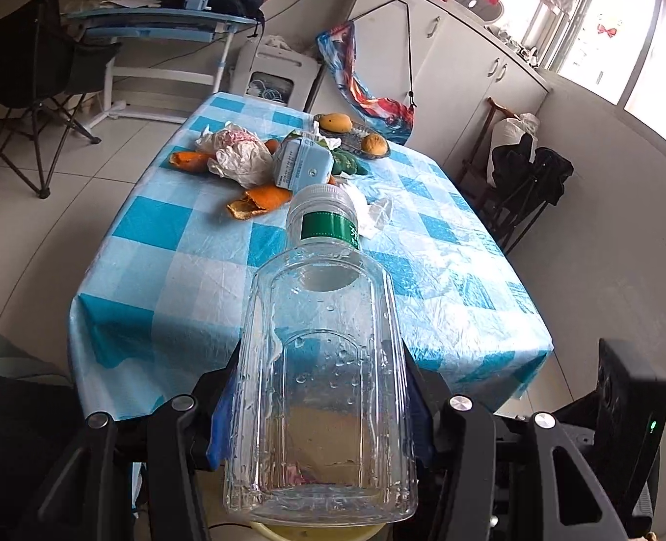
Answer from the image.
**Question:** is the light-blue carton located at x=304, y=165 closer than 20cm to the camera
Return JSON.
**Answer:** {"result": false}

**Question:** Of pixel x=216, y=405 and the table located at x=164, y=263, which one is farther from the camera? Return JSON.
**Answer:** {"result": "table located at x=164, y=263"}

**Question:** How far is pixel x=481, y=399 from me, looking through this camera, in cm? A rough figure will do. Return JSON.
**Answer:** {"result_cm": 35}

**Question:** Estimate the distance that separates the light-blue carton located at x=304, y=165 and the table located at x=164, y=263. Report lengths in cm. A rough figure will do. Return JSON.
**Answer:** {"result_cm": 15}

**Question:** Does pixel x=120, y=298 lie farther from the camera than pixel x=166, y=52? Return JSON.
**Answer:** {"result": false}

